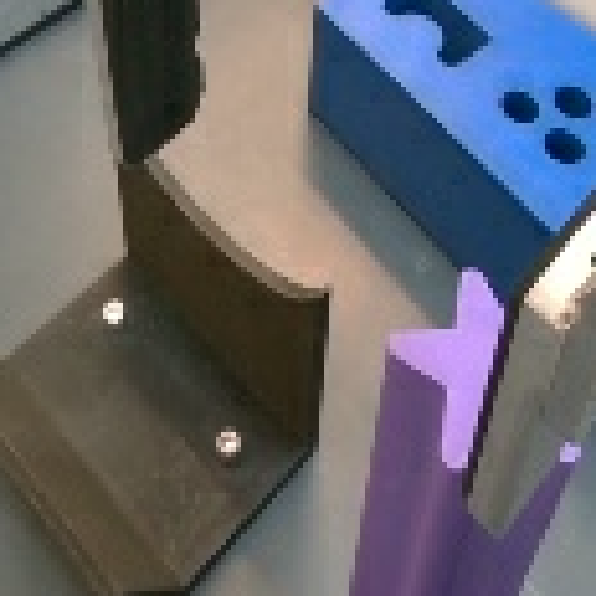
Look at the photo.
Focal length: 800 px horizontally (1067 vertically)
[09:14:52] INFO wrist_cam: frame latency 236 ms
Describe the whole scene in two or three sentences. A dark bracket with a curved upright edge and two shiny screws sits on the left, above a plain grey surface. A blue block with holes and a cutout in its top is at the upper right. Below it, a purple piece with a branching top stands next to a grey part at the right edge.
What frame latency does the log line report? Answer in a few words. 236 ms
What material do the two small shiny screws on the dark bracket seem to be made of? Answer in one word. Metal
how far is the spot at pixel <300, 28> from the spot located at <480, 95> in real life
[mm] Around 145 mm.
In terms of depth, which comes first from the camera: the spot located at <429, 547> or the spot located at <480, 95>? the spot located at <429, 547>
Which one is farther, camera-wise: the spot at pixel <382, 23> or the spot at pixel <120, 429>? The farther one is the spot at pixel <382, 23>.
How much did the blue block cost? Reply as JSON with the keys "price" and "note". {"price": null, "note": "The photo can't show what the blue block cost."}
